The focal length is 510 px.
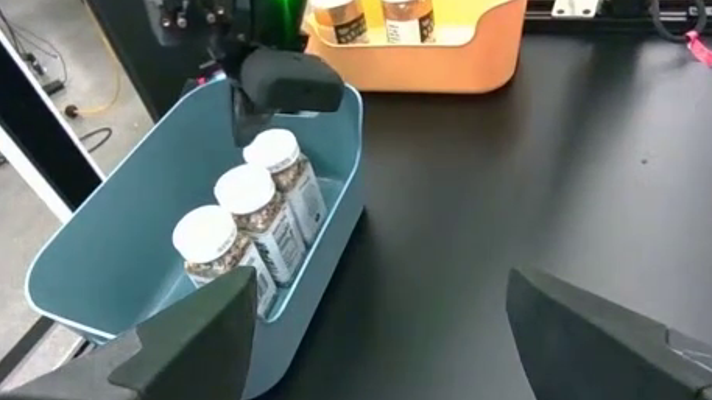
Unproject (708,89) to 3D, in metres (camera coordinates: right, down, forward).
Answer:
(0.361, -0.114, 0.526)

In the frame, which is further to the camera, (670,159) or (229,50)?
(670,159)

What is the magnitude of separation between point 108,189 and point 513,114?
414 millimetres

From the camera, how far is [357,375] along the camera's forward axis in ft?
1.251

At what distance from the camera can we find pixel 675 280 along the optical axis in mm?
387

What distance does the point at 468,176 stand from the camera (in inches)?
19.84

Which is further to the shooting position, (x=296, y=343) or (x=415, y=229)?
(x=415, y=229)

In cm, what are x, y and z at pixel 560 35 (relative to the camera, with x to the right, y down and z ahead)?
(25.8, -21.0, 64.6)

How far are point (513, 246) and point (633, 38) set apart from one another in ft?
1.161

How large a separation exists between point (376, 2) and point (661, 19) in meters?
0.352

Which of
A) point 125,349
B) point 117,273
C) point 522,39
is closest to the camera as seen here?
point 125,349

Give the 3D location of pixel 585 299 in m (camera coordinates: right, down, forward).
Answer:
(0.039, 0.017, 0.088)

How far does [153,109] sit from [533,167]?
5.381 feet

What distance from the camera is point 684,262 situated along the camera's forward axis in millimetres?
397

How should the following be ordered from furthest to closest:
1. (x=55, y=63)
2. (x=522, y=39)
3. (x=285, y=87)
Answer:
(x=55, y=63) > (x=522, y=39) > (x=285, y=87)

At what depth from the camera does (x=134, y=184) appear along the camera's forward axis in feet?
1.422

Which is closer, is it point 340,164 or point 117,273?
point 117,273

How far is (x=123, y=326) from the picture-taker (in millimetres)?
426

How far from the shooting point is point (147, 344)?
0.223 ft

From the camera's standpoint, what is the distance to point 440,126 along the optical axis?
22.29 inches

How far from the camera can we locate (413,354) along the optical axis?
0.385 meters

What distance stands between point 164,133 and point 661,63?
53.7 centimetres

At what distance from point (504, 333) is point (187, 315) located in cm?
34.4
